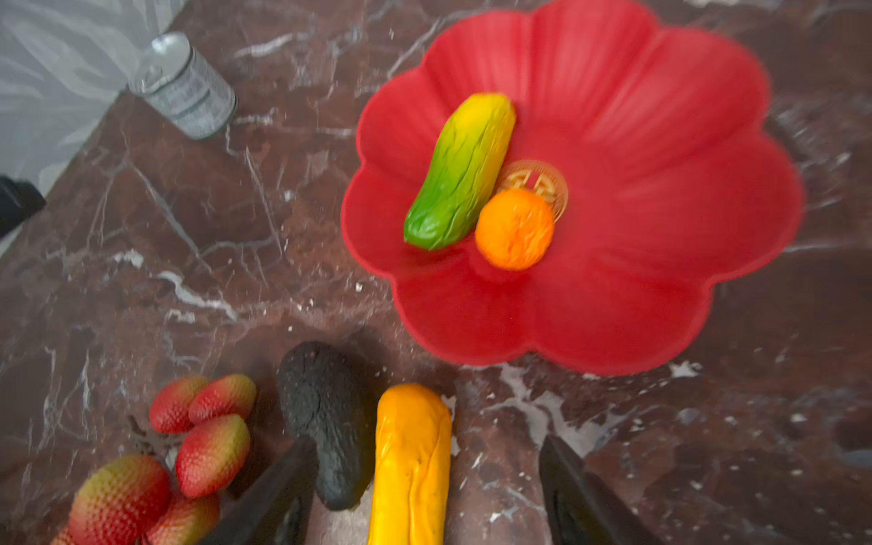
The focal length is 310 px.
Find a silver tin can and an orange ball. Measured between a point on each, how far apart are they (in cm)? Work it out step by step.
Silver tin can: at (177, 80), depth ~ 30.3 cm
Orange ball: at (516, 218), depth ~ 18.3 cm
Offset in the image plane ~ 33.3 cm
Depth offset = 30.3 - 18.3 = 12.0 cm
Straight-line distance = sqrt(offset in the image plane**2 + depth offset**2) = sqrt(33.3**2 + 12.0**2) = 35.4 cm
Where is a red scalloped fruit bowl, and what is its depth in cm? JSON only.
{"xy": [640, 101], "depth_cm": 21.5}
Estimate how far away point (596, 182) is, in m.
0.225
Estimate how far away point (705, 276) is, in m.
0.153
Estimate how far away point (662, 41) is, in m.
0.198
